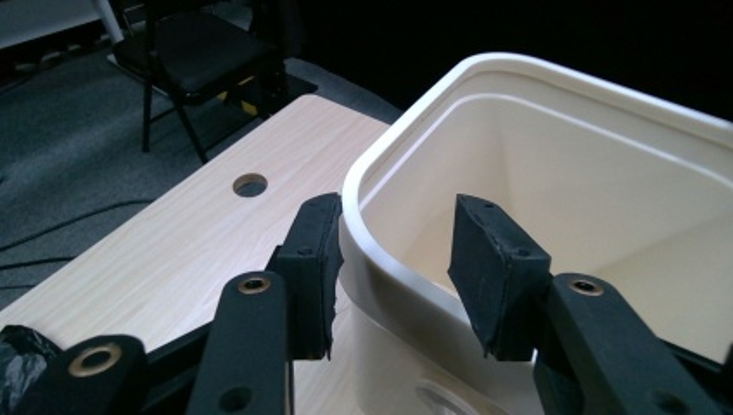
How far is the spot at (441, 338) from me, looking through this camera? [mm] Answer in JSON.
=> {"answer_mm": 102}
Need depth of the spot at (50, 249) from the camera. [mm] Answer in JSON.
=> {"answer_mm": 1178}
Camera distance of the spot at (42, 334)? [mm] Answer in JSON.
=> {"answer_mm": 375}
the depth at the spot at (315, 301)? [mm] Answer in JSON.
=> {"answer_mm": 78}
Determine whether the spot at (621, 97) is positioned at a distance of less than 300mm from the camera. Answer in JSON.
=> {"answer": true}
